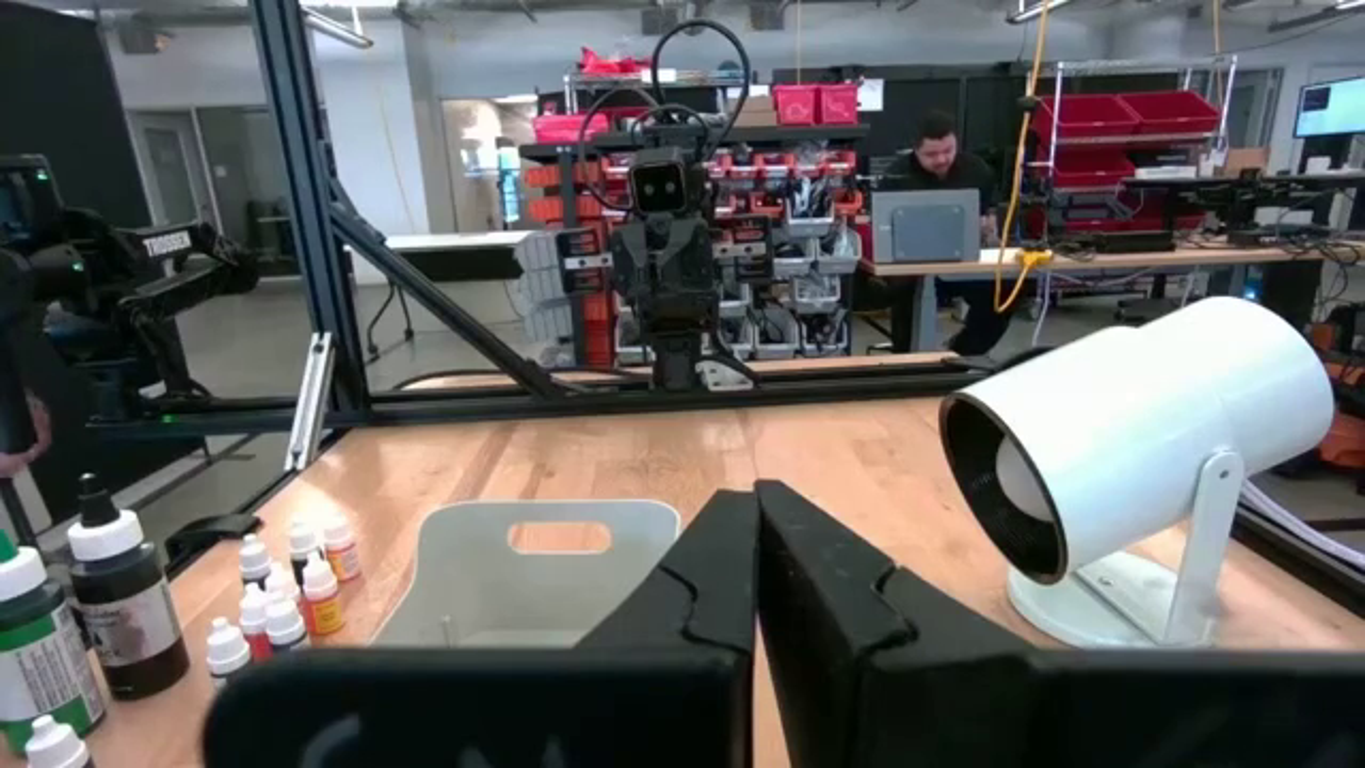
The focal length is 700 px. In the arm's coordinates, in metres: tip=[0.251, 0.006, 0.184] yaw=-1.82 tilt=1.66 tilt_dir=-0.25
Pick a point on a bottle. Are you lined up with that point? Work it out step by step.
Bottle: at (120, 587)
Spot straight below the gripper: below the image
Error right in the image ≈ -0.300 m
Error up in the image ≈ 0.203 m
Image right, in the arm's axes = (cos(yaw), sin(yaw)) = (cos(-1.82), sin(-1.82)) = (-0.247, -0.969)
Image up, in the arm's axes = (-sin(yaw), cos(yaw)) = (0.969, -0.247)
Move = error right · image right + error up · image up = -0.300 · (-0.247, -0.969) + 0.203 · (0.969, -0.247) = (0.271, 0.241) m
Goal = tip + move = (0.251, 0.006) + (0.271, 0.241) = (0.522, 0.247) m
Distance to move = √(0.271² + 0.241²) = 0.363 m
Lined up (within 0.02 m)? 0.363 ≥ 0.02, so no
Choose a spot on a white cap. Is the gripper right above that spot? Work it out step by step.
White cap: at (229, 651)
Spot straight below the gripper: below the image
Error right in the image ≈ -0.247 m
Error up in the image ≈ 0.195 m
Image right, in the arm's axes = (cos(yaw), sin(yaw)) = (cos(-1.82), sin(-1.82)) = (-0.247, -0.969)
Image up, in the arm's axes = (-sin(yaw), cos(yaw)) = (0.969, -0.247)
Move = error right · image right + error up · image up = -0.247 · (-0.247, -0.969) + 0.195 · (0.969, -0.247) = (0.250, 0.191) m
Goal = tip + move = (0.251, 0.006) + (0.250, 0.191) = (0.501, 0.197) m
Distance to move = √(0.250² + 0.191²) = 0.315 m
Lined up (within 0.02 m)? 0.315 ≥ 0.02, so no
